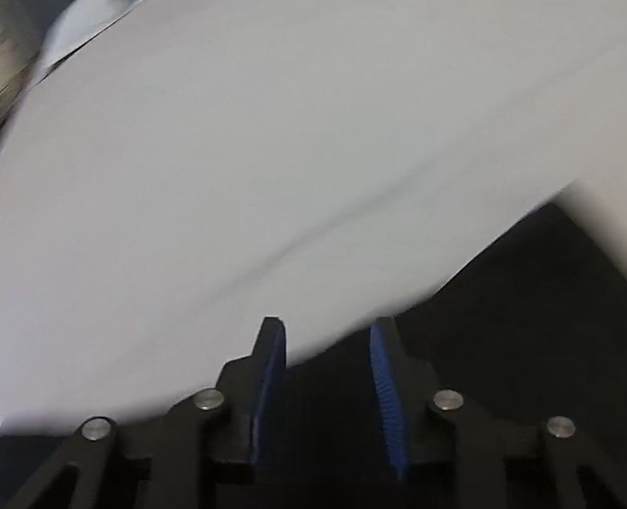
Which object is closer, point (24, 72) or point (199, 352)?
point (199, 352)

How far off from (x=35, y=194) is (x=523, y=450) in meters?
0.639

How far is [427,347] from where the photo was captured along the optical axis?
16.8 cm

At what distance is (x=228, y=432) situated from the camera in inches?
2.95

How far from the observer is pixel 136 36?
697mm

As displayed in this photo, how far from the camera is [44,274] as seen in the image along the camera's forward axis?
35.1cm

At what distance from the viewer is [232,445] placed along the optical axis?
0.233 feet

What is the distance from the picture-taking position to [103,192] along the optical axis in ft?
1.244

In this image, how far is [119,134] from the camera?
17.48 inches

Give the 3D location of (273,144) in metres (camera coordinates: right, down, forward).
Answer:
(-0.033, -0.089, 0.303)

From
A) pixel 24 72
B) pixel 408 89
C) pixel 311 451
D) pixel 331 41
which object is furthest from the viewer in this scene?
pixel 24 72

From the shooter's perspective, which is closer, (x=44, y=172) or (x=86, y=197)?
(x=86, y=197)

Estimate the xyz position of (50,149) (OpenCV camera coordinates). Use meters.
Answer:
(-0.468, -0.174, 0.551)

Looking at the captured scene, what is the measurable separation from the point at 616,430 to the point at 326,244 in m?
0.187

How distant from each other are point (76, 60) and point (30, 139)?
39.6 centimetres

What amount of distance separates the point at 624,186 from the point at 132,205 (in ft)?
1.301

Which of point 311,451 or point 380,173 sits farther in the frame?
point 380,173

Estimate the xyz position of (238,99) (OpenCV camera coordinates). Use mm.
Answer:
(-77, -155, 364)

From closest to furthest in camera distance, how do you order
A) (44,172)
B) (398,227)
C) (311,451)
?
(311,451) < (398,227) < (44,172)

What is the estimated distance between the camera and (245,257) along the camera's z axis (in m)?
0.252

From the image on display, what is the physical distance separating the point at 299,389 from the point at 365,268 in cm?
7.7

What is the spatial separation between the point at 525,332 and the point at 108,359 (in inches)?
10.56

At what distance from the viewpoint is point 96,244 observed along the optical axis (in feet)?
1.091
